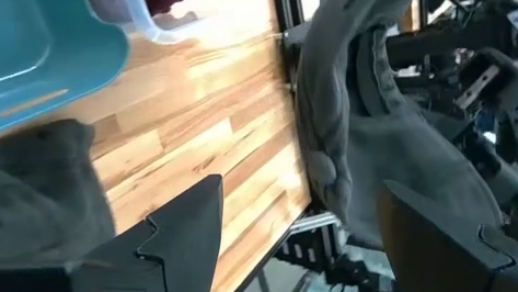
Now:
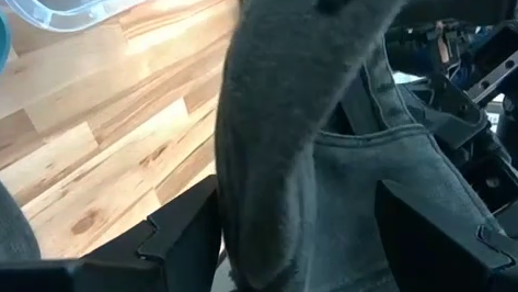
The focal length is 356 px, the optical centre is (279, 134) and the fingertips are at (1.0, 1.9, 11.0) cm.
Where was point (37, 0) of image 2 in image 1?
[152, 22]
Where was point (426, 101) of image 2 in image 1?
[426, 107]
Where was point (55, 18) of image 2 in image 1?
[161, 35]
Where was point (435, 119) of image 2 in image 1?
[432, 117]
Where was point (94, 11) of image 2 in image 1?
[183, 32]
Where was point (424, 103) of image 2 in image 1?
[424, 108]
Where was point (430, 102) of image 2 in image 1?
[429, 108]
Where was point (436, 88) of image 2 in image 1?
[433, 98]
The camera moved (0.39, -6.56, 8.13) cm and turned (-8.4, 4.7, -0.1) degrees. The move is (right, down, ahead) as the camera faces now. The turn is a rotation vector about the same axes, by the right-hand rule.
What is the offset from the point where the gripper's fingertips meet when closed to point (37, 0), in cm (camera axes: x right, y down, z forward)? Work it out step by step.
Match in image 1: (152, 22)
Lens distortion: small
Without the rotation = (152, 22) rotated by (8.4, -4.7, 0.1) degrees = (109, -44)
Shift in x = 109 - 37 = 72 px
Pixels from centre = 109 - 279 = -170 px
Depth = (focal length · move right - pixels from centre · move ahead) / shift = (356 · 0.39 - (-170) · 8.13) / 72 = (138.84 - (-1382.1)) / 72 = 1520.94 / 72 = 21.1 cm
Right of the camera ≈ -14.5 cm
Down from the camera ≈ -8.0 cm
From the fingertips = (right, down, depth) - fingertips = (-14.5, -8.0, 21.1) - (1.0, 1.9, 11.0) = (-15.5, -9.9, 10.1) cm
Between the fingers? no
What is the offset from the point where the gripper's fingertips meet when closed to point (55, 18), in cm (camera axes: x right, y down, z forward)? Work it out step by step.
Match in image 1: (161, 35)
Lens distortion: small
Without the rotation = (161, 35) rotated by (8.4, -4.7, 0.1) degrees = (120, -29)
Shift in x = 120 - 55 = 65 px
Pixels from centre = 120 - 279 = -159 px
Depth = (focal length · move right - pixels from centre · move ahead) / shift = (356 · 0.39 - (-159) · 8.13) / 65 = (138.84 - (-1292.67)) / 65 = 1431.51 / 65 = 22.0 cm
Right of the camera ≈ -14.1 cm
Down from the camera ≈ -7.3 cm
From the fingertips = (right, down, depth) - fingertips = (-14.1, -7.3, 22.0) - (1.0, 1.9, 11.0) = (-15.1, -9.2, 11.0) cm
Between the fingers? no
